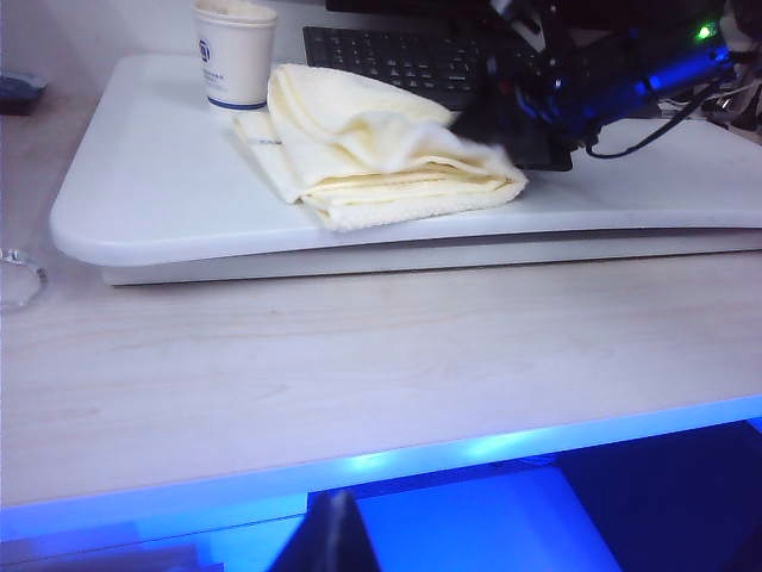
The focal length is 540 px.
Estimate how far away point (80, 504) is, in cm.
24.1
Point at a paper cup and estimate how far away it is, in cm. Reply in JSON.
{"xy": [236, 29], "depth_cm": 45.5}
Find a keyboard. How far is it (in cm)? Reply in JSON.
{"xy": [432, 66], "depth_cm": 63.7}
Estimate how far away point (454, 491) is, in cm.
98.5
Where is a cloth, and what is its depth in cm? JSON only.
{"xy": [348, 143], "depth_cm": 37.3}
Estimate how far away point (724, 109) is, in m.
0.757
